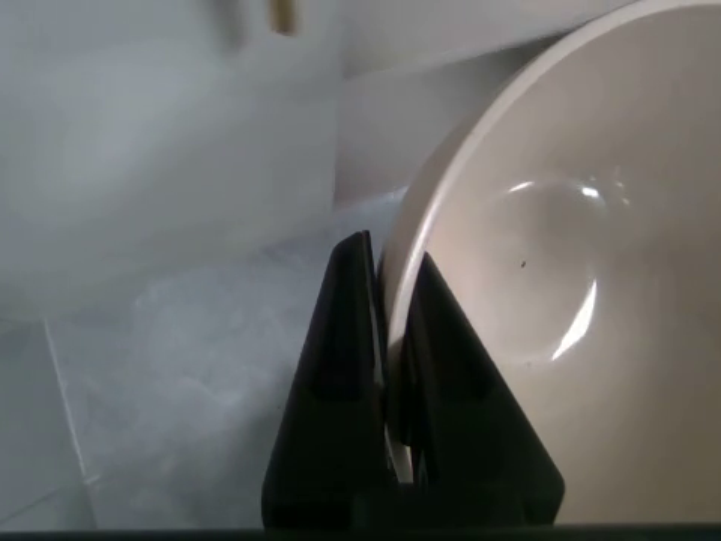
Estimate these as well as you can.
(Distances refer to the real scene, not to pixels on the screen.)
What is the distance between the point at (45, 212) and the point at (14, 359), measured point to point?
38.0 cm.
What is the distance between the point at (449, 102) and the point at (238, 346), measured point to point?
46.5 cm.
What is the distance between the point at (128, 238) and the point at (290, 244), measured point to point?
33.5 cm.
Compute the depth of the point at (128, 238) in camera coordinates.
44.6 cm.
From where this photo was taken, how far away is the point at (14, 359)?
60.4 cm.
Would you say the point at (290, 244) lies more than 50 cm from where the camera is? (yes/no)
Yes.
